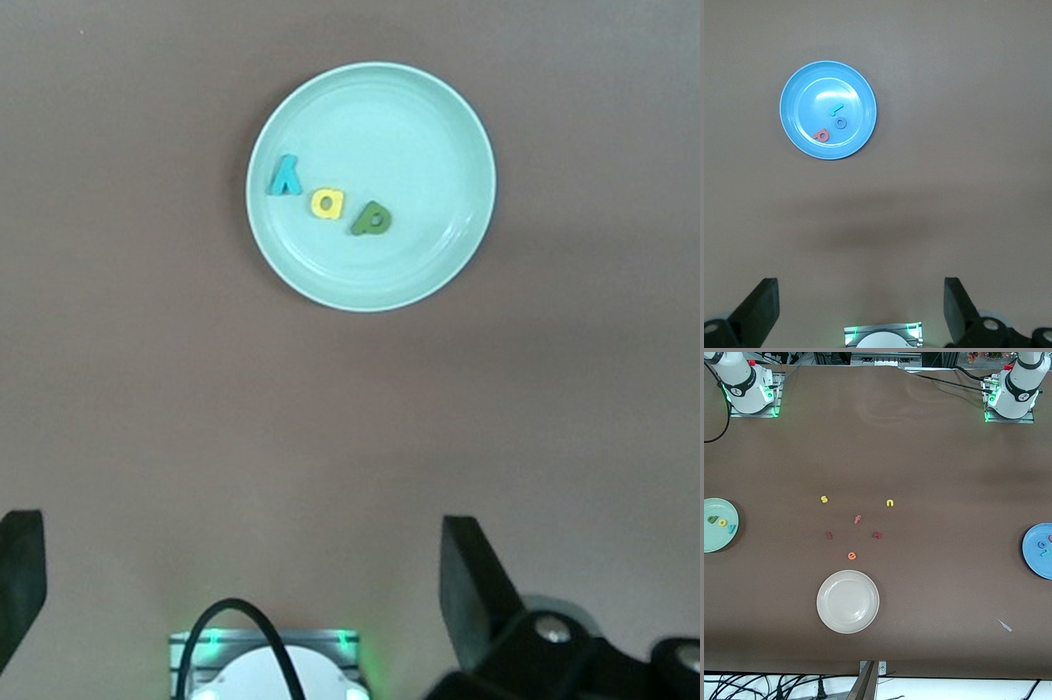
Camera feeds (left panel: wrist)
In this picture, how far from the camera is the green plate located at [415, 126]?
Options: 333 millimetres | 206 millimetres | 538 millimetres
538 millimetres
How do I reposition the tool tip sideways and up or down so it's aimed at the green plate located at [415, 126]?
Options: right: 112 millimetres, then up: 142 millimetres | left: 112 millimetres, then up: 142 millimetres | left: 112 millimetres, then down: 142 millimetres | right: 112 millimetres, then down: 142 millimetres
right: 112 millimetres, then up: 142 millimetres
